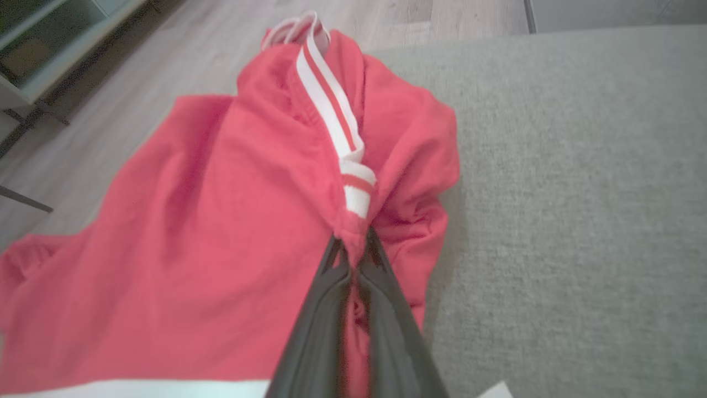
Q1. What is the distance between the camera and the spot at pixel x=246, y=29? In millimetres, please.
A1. 1129 millimetres

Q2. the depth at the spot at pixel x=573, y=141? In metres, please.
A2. 0.114 metres

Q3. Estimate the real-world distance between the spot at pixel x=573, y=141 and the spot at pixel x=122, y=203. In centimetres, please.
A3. 22.0 centimetres

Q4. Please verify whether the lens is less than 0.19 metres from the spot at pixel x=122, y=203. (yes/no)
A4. Yes

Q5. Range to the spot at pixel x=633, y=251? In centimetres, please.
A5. 9.1 centimetres

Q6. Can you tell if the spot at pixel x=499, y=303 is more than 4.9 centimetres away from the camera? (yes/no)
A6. Yes

